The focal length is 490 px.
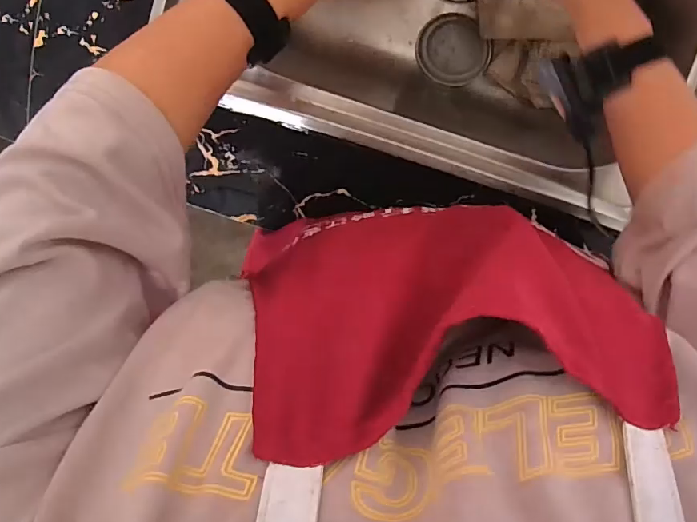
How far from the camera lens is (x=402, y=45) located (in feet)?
1.714

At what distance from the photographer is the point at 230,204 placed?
0.447 m

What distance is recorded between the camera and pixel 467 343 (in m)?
0.211

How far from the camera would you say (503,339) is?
205 millimetres

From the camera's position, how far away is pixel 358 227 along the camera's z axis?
327 mm

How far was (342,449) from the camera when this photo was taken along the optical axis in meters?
0.167

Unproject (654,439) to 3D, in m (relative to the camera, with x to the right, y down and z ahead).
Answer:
(0.110, 0.071, 0.149)

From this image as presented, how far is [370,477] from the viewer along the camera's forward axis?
16.5 cm

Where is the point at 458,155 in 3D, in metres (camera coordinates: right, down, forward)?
(0.088, -0.085, 0.386)

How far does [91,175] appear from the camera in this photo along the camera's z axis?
20.6 cm

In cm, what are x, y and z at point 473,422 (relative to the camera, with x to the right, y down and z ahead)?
(4.3, 6.0, 16.8)

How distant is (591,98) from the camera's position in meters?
0.298

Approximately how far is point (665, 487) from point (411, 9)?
529 mm

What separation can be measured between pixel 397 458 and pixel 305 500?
0.042 m

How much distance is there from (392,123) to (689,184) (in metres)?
0.233
